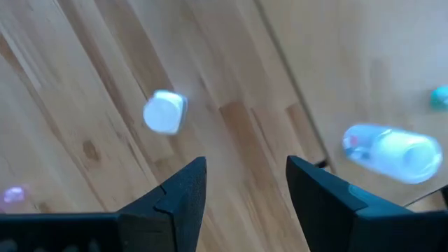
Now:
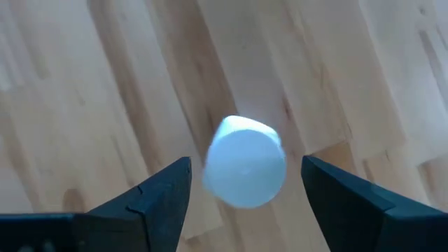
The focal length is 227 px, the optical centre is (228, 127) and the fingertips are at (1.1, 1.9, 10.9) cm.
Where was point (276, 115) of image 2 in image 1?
[196, 86]
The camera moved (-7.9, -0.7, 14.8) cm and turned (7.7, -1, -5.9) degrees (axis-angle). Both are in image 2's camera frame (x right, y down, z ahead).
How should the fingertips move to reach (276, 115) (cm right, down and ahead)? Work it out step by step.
In image 1: (196, 86)
Lens distortion: small
Corrected for the turn = (196, 86) rotated by (-7.7, 1, 5.9) degrees = (203, 114)
Parallax in x = 203 - 276 = -73 px
Pixels from centre = 203 - 228 = -25 px
Depth = (focal length * move right - pixels from centre * move ahead) / parallax = (227 * (-7.9) - (-25) * 14.8) / (-73) = (-1793.3 - (-370)) / (-73) = -1423.3 / (-73) = 19.5 cm
Right of the camera = (x - centre x) * depth / focal length = (276 - 228) * 19.5 / 227 = 4.1 cm
Down from the camera = (y - centre y) * depth / focal length = (115 - 127) * 19.5 / 227 = -1.0 cm
From the fingertips = (right, down, depth) - fingertips = (4.1, -1.0, 19.5) - (1.1, 1.9, 10.9) = (3.0, -2.9, 8.6) cm
Between the fingers? no
